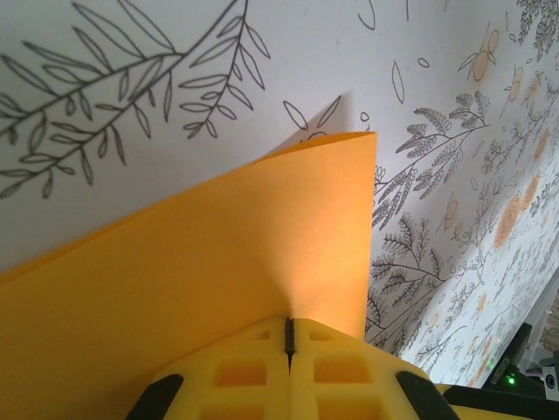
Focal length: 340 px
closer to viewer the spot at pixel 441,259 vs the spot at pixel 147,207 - the spot at pixel 147,207
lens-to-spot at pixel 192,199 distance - 6.3 cm
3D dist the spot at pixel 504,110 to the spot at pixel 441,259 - 7.6 cm
